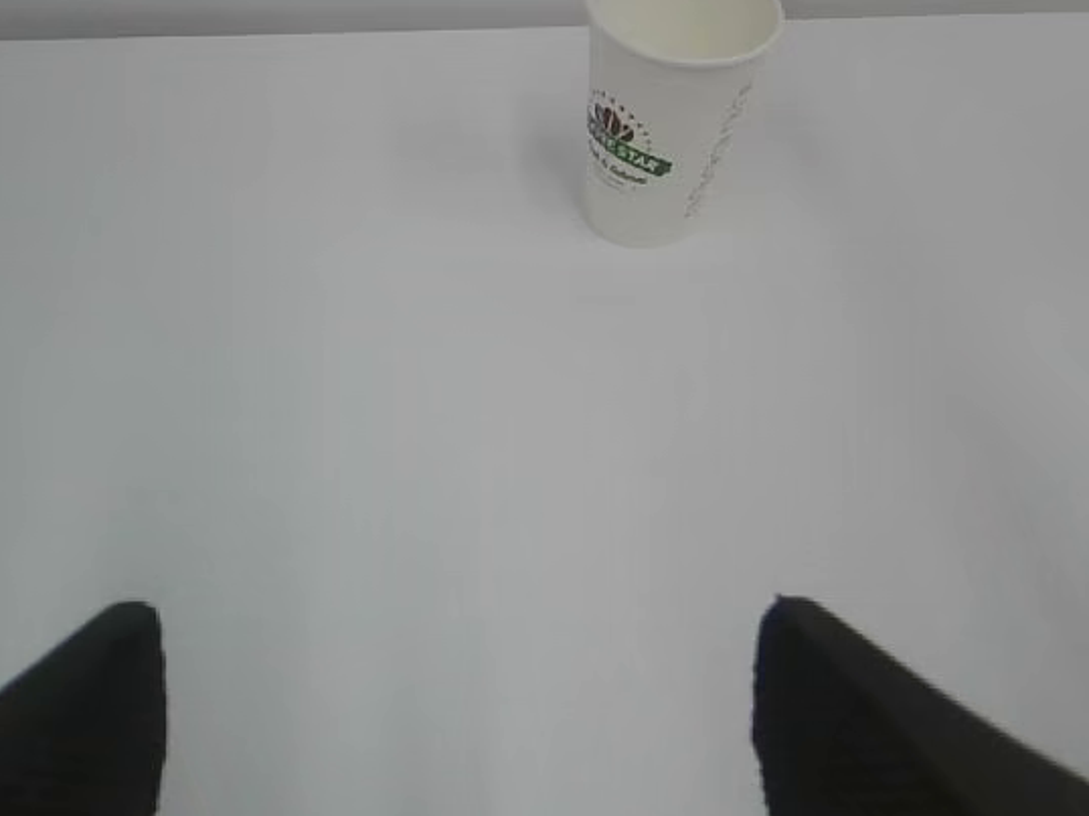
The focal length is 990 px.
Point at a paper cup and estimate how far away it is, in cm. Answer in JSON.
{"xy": [681, 29], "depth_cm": 48.6}
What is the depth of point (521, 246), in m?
0.516
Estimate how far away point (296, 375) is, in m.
0.459
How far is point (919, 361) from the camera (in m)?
0.470
